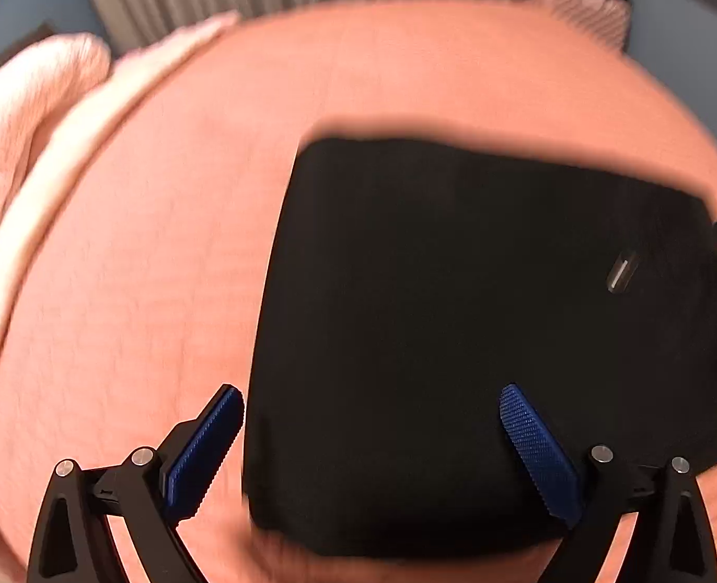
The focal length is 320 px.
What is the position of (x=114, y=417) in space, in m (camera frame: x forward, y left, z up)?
(0.170, 0.172, -0.086)

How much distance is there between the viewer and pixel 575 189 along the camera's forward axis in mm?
189

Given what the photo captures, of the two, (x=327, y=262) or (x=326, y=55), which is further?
(x=326, y=55)

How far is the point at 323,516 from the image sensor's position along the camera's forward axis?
0.120m

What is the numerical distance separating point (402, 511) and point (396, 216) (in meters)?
0.157

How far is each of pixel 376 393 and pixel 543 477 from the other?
8.4 cm

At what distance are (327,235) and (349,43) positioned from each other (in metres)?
0.449

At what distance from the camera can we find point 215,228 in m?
0.239

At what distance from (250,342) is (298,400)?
0.057m

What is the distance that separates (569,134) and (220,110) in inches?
16.29

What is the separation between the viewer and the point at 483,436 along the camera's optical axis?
126 millimetres

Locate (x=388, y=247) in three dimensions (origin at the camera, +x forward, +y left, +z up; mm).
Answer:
(180, -16, 24)

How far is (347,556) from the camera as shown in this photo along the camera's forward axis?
115mm

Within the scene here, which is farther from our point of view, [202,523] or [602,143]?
[602,143]

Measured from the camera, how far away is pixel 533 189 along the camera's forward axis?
7.54 inches

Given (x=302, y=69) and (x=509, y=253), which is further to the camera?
(x=302, y=69)

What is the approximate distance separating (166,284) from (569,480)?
0.850 ft

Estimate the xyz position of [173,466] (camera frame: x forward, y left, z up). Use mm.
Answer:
(66, 49, -45)

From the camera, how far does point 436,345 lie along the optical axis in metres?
0.150

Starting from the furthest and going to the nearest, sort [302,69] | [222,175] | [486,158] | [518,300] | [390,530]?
[302,69], [222,175], [486,158], [518,300], [390,530]

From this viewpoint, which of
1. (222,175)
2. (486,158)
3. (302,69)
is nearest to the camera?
(486,158)

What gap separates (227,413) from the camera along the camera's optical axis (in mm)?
103

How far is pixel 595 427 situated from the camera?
11.7 centimetres
